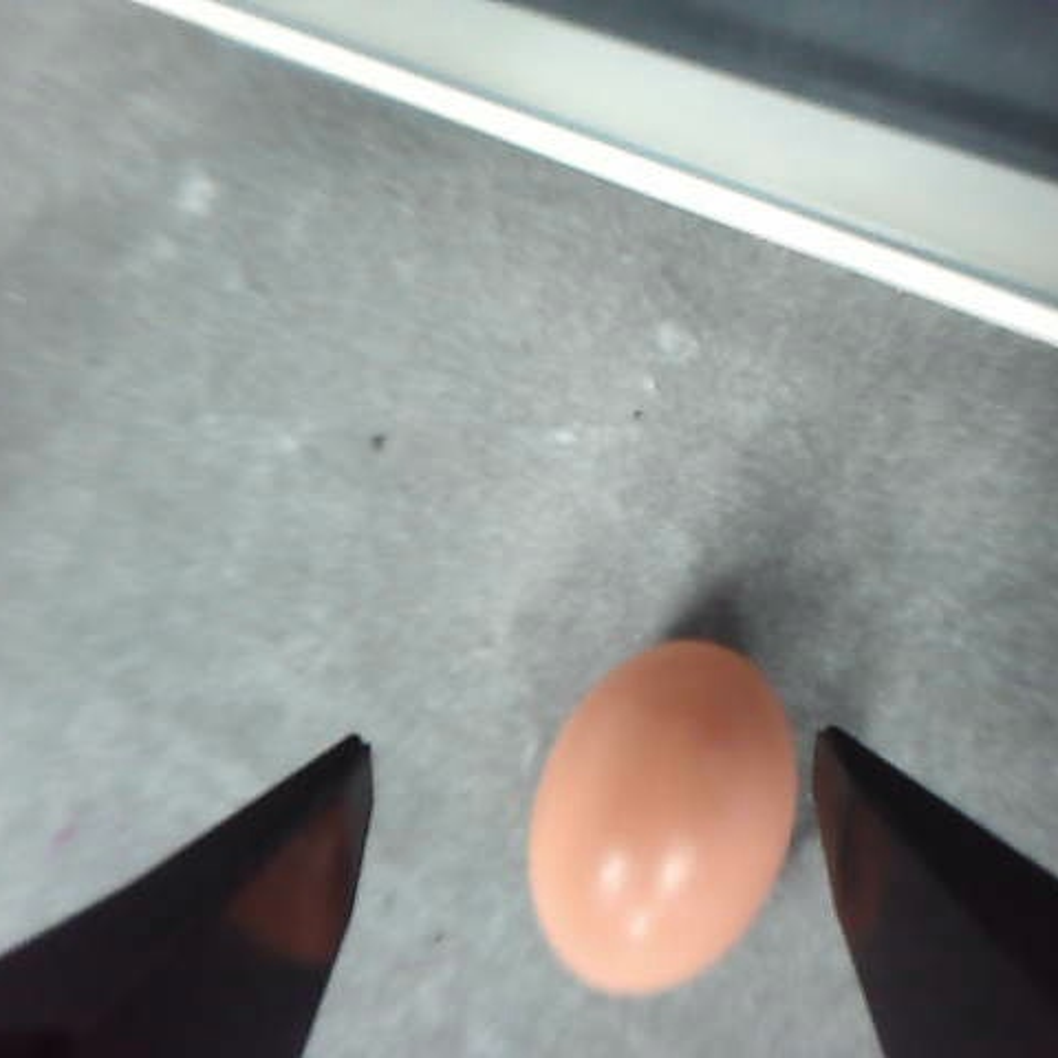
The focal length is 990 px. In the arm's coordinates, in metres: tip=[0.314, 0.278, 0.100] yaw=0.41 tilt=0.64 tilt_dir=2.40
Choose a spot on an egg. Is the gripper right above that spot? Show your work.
Egg: pixel (662, 812)
Spot straight below the gripper: (660, 759)
Gap right in the picture ≈ 0.000 m
Gap up in the picture ≈ -0.008 m
Picture right, in the arm's axes = (cos(yaw), sin(yaw)) = (cos(0.41), sin(0.41)) = (0.917, 0.399)
Picture up, in the arm's axes = (-sin(yaw), cos(yaw)) = (-0.399, 0.917)
Move = gap right × picture right + gap up × picture up = 0.000 × (0.917, 0.399) + (-0.008) × (-0.399, 0.917) = (0.003, -0.007) m
Target = tip + move = (0.314, 0.278) + (0.003, -0.007) = (0.317, 0.271) m
Distance to move = √(0.003² + (-0.007)²) = 0.008 m
Lined up (within 0.02 m)? 0.008 < 0.02, so yes
